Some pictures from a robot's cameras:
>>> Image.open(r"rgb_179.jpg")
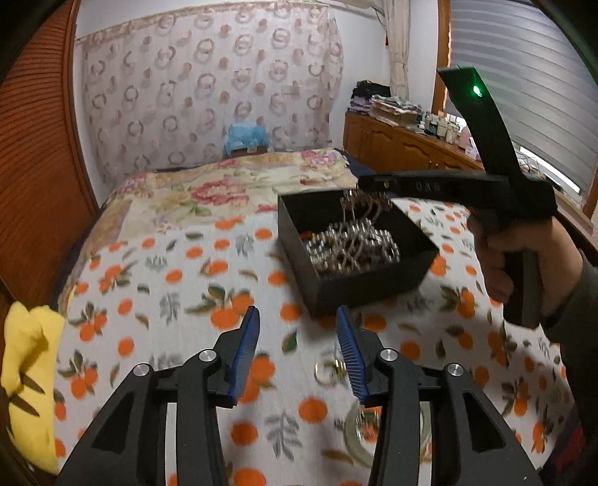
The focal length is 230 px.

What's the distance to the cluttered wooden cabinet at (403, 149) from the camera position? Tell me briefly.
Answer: 5 feet, roughly.
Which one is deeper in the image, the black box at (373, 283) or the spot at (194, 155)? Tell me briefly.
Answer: Probably the spot at (194, 155).
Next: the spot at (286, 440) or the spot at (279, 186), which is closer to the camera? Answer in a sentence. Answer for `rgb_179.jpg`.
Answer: The spot at (286, 440) is in front.
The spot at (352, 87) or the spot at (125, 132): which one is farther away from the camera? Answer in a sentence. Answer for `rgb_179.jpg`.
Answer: The farther one is the spot at (352, 87).
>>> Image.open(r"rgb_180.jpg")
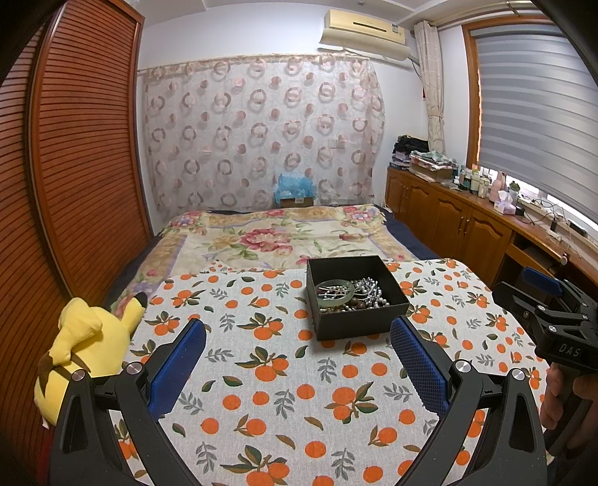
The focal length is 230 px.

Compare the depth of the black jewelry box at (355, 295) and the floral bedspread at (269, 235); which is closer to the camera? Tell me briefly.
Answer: The black jewelry box, I think.
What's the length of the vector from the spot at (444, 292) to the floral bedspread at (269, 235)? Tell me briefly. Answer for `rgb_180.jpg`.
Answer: Around 3 feet, point to point.
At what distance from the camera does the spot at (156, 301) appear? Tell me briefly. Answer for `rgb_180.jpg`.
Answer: 1 foot, roughly.
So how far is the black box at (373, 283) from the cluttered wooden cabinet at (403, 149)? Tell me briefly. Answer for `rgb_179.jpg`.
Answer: approx 5 feet
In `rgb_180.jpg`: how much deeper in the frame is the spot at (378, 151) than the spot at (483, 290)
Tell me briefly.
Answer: Roughly 6 feet.
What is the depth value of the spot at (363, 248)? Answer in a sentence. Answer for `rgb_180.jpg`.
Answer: It's about 4 feet away.
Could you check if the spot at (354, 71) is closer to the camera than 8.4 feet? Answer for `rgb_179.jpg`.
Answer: Yes
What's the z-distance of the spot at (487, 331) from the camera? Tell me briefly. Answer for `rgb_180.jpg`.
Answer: Roughly 1 foot from the viewpoint.
